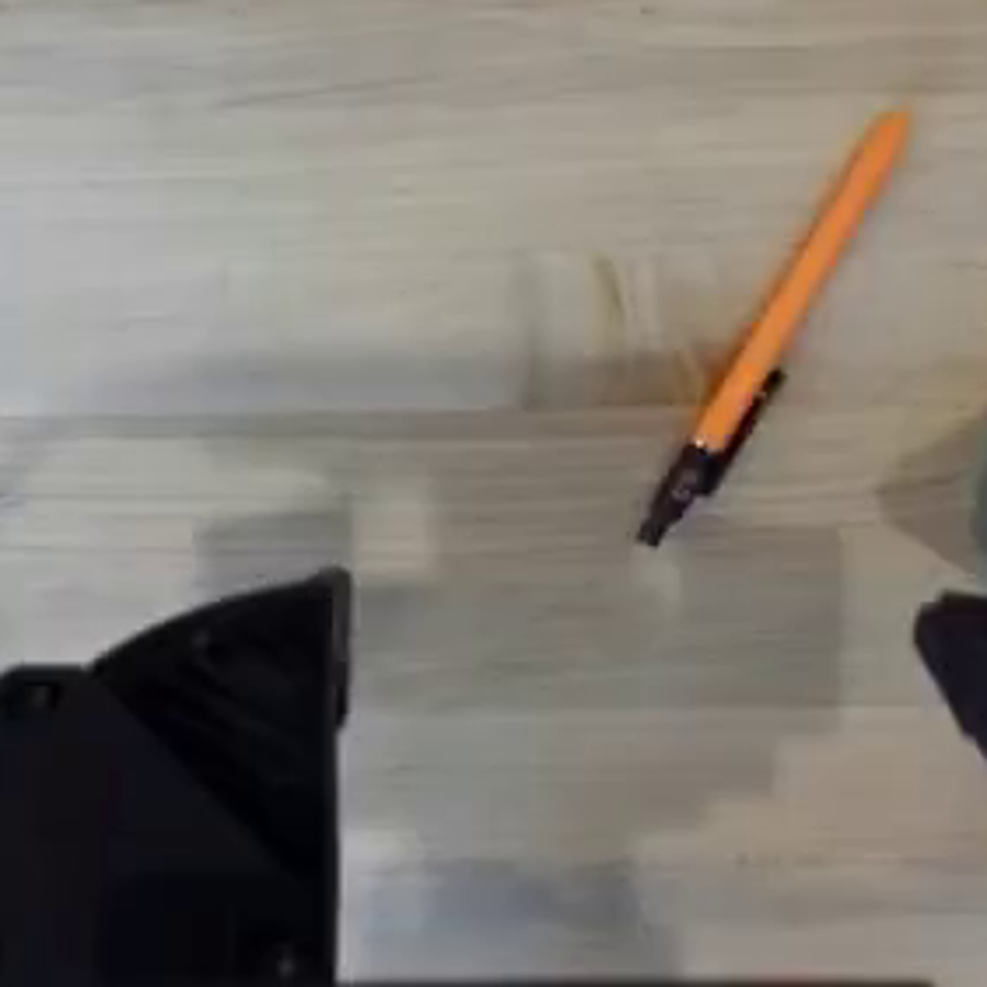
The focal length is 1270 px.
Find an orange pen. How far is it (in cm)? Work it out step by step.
Pixel: (778, 316)
Endpoints: (655, 545), (903, 111)
Span in pixels = sqrt((903 - 655)^2 + (545 - 111)^2) = 500 px
Real span ≈ 14.7 cm
Distance = focal length * real span / span in pixels = 1270 * 14.7 / 500 = 37.3 cm
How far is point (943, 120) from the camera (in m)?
0.382
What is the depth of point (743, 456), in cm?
38.3
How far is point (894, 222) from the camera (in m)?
0.382
